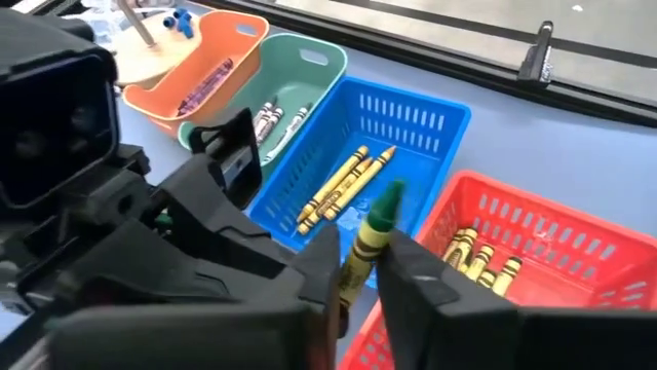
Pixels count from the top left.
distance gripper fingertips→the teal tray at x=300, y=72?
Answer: ~28.4 centimetres
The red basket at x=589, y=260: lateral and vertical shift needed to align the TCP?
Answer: right 14.8 centimetres / down 5.8 centimetres
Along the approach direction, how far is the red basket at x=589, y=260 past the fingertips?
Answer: ~7.5 centimetres
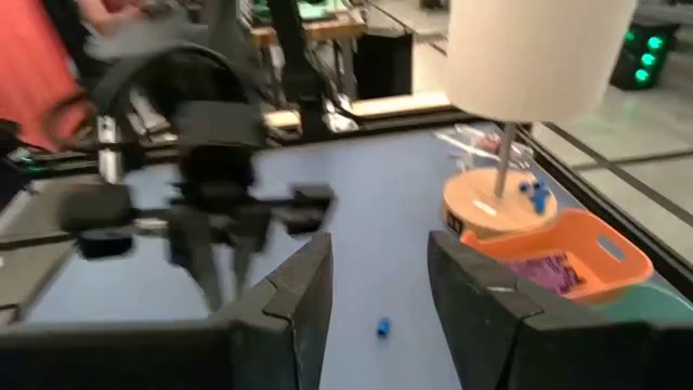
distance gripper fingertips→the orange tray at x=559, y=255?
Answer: ~37.6 centimetres
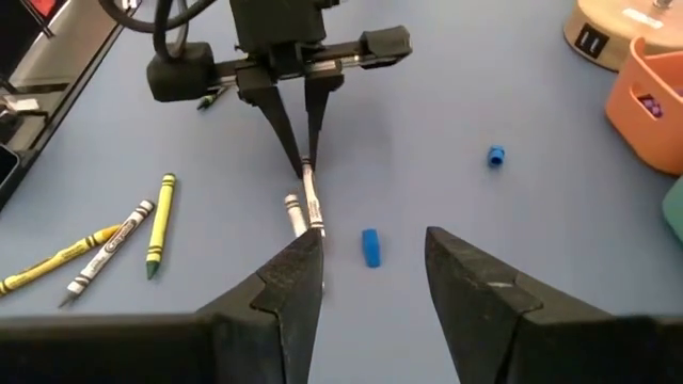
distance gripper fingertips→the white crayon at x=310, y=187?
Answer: ~16.0 centimetres
